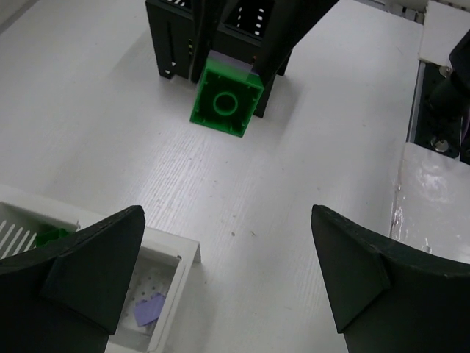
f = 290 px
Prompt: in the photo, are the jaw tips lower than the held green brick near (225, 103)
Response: yes

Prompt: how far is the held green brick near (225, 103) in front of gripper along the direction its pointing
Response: 49 mm

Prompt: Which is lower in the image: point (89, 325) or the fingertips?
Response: point (89, 325)

